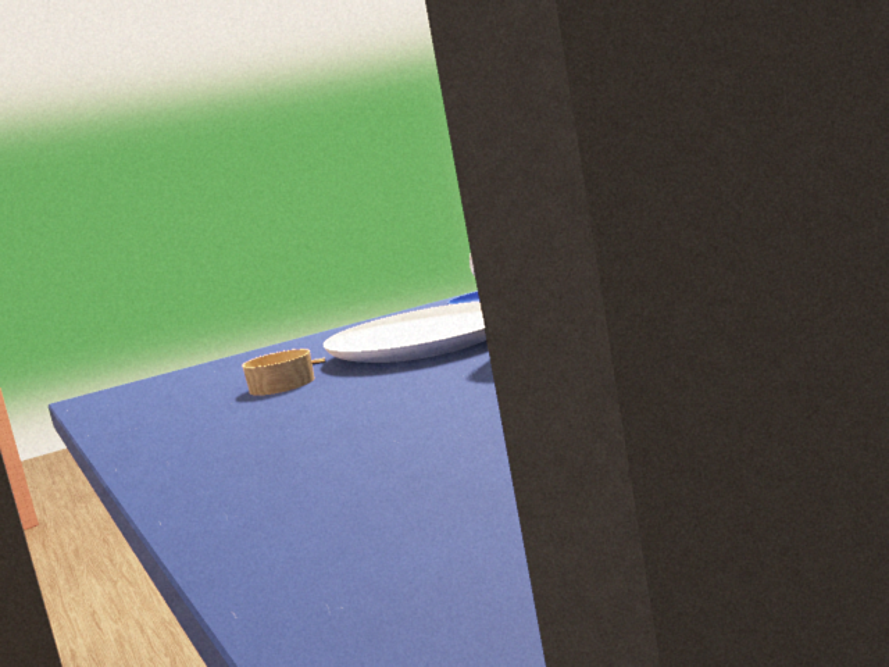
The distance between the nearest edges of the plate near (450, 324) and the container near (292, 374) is 2.3 cm.
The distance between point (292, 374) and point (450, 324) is 22.9 cm.
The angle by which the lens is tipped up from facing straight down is 80 deg.
